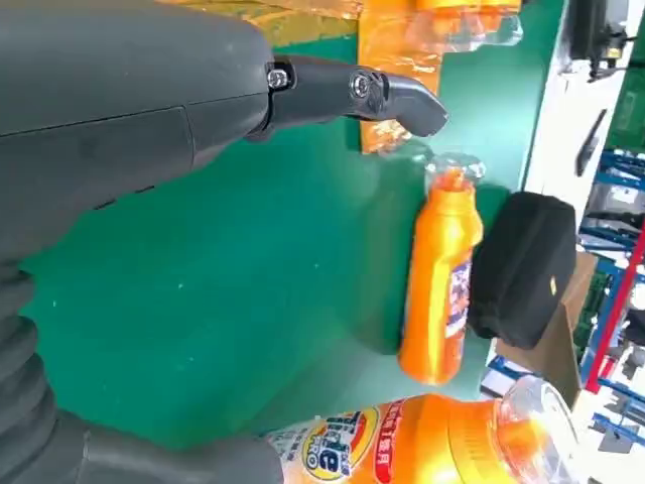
- Quick one: depth of point [356, 128] (millimetres)?
- Point [356, 128] has a depth from the camera of 369 millimetres.
- Distance of point [486, 18] from camera < 800 millimetres? Answer yes or no.
- Yes.
- What is the true 3D distance from point [363, 48] to point [446, 27] (millimetres)?
- The Euclidean distance from point [363, 48] to point [446, 27] measures 72 millimetres.
- What is the distance between the camera and point [446, 27] (millimetres)?
- Point [446, 27] appears at a camera distance of 340 millimetres.
